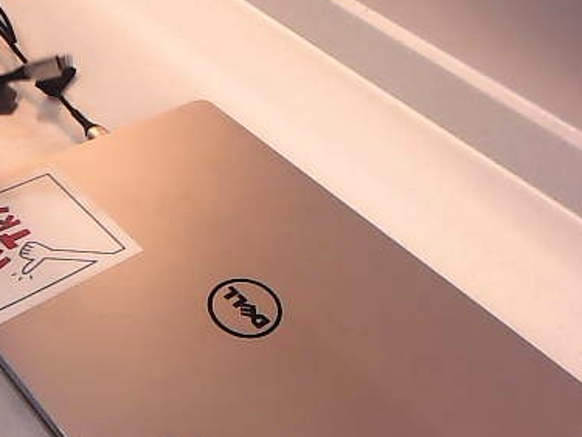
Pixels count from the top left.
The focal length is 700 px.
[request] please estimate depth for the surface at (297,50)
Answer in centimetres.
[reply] The camera sees the surface at (297,50) at a depth of 63.0 cm.
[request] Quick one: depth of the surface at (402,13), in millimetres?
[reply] Looking through the camera, the surface at (402,13) is about 584 mm away.
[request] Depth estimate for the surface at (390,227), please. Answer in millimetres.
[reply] Along the camera's viewing axis, the surface at (390,227) is 483 mm out.
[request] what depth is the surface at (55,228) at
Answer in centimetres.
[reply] The surface at (55,228) sits 38.8 cm from the camera.
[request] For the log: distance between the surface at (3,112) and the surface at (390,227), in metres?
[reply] The surface at (3,112) and the surface at (390,227) are 0.257 m apart.
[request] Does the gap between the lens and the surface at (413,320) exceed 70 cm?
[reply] No
